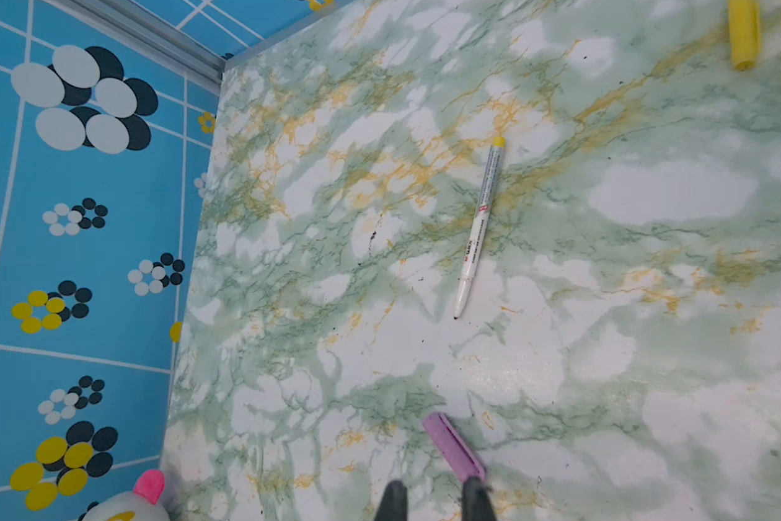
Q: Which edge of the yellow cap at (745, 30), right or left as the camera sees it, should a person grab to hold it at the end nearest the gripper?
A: Left
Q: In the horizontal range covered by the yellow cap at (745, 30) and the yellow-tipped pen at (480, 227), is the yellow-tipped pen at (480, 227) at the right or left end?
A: Left
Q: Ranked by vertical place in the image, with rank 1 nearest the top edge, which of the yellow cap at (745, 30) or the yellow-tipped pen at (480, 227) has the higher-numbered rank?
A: The yellow-tipped pen
